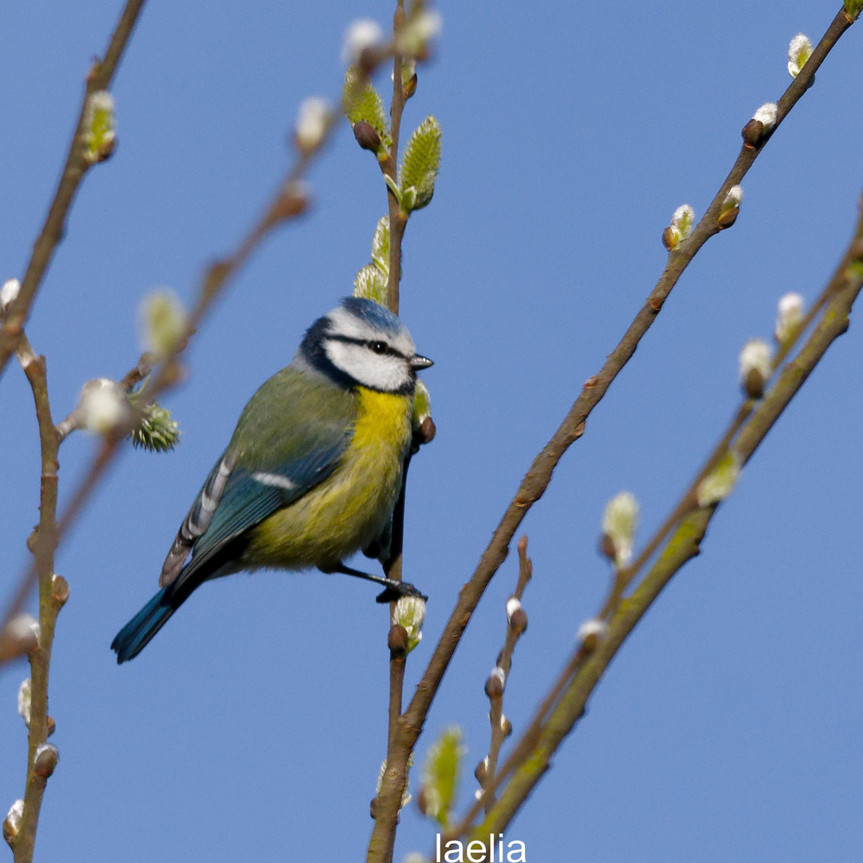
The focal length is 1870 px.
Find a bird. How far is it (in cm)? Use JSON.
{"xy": [304, 468], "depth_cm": 47.4}
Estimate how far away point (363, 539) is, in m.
0.48
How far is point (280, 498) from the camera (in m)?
0.47
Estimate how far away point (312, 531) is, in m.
0.47
